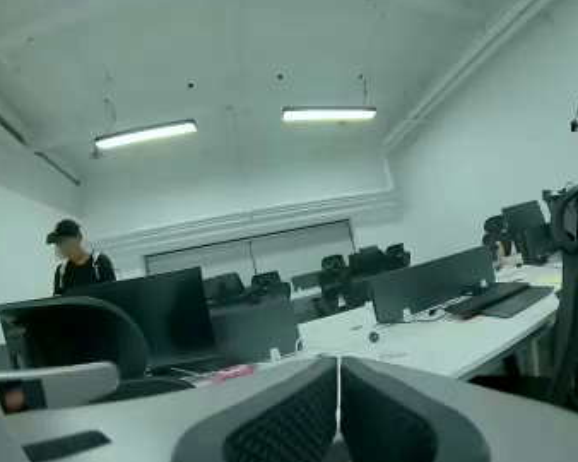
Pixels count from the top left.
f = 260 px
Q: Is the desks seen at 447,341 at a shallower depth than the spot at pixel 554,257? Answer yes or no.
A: Yes.
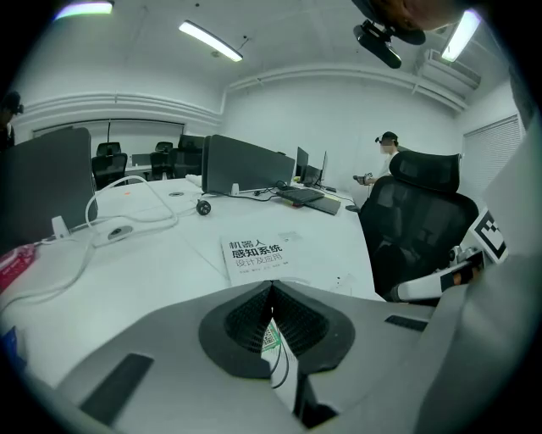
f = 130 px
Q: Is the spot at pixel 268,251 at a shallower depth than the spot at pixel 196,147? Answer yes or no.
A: Yes.
